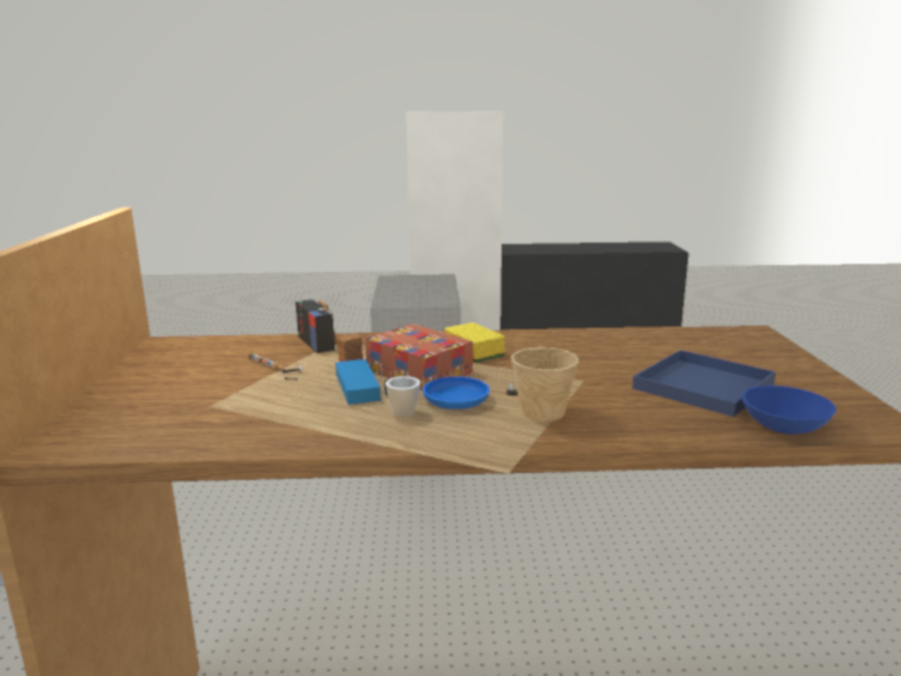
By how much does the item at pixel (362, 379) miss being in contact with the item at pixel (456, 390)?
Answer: Roughly 6.5 cm.
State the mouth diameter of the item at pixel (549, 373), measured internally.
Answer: Roughly 9.0 cm.
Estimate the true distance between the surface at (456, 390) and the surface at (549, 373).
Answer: Roughly 19.3 cm.
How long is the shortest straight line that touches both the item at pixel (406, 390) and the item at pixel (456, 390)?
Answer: Roughly 1.9 cm.
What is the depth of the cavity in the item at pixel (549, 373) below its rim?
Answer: Roughly 7.9 cm.
